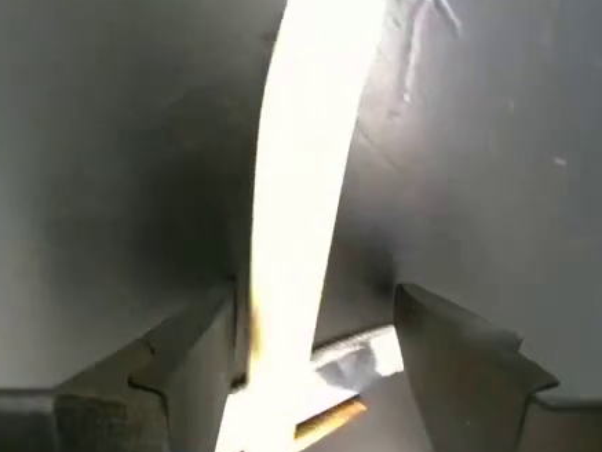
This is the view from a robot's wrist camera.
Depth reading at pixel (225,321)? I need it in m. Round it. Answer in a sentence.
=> It's 0.09 m away.
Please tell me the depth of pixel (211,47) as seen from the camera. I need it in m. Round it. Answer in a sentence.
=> I'd estimate 0.10 m.
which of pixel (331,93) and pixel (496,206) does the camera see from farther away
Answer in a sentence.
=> Pixel (496,206) is further away.
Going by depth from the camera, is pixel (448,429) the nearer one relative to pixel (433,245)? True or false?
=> True
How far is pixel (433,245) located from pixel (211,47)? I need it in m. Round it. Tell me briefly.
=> Around 0.07 m.
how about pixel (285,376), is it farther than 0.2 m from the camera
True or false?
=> False
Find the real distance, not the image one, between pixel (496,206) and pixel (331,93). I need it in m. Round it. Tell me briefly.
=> 0.06 m or so.
